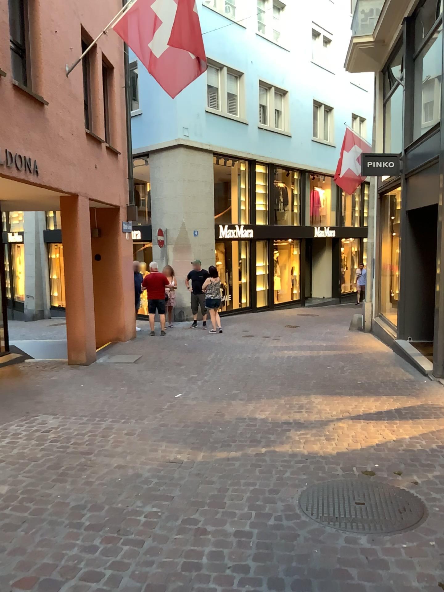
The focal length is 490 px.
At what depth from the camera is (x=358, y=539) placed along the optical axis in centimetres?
246

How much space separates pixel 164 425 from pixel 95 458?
938 mm

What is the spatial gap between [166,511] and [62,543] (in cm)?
59

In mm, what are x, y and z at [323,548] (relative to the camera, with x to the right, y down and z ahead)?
(495, 1246, 2381)

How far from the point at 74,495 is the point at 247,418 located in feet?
6.65

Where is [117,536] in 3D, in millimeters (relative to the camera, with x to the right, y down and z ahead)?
(-522, 1250, 2500)

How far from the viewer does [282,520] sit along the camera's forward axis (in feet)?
8.78

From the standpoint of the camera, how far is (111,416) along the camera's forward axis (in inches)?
183

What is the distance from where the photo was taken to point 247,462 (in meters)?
3.54

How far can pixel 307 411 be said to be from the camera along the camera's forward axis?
15.8ft

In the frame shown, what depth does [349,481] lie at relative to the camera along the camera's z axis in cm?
318

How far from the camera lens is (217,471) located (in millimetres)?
3371

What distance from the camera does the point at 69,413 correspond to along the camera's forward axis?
469 cm

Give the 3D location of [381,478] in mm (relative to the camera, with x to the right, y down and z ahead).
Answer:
(1038, 1223, 3195)

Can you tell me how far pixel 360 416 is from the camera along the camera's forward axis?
4605 mm
